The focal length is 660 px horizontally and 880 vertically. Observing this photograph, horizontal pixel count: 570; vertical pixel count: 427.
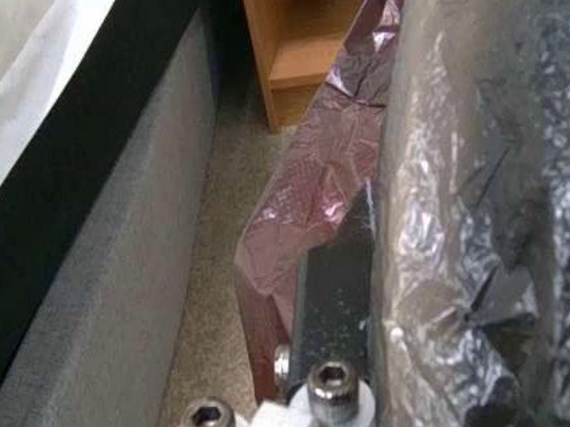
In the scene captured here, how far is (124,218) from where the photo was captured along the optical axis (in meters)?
0.59

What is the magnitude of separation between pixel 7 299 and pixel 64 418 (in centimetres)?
7.3

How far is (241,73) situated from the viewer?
40.31 inches

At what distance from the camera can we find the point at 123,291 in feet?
1.91

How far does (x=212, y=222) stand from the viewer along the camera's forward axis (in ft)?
2.77

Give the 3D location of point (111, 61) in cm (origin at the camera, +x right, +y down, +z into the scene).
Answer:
(-15.2, -10.1, 58.5)

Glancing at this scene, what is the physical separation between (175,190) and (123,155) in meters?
0.12

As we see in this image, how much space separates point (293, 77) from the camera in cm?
91.3

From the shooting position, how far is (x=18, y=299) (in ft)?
1.57

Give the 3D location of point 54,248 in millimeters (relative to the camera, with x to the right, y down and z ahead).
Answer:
(-175, 19, 516)

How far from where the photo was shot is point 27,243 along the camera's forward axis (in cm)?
48.4

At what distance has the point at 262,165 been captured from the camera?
2.962ft

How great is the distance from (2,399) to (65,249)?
102 millimetres

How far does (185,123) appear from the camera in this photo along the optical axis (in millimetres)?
789

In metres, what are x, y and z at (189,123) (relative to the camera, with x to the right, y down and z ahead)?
(-0.114, -0.082, 0.799)

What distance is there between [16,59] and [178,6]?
1.156 feet

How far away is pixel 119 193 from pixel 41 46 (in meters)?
0.19
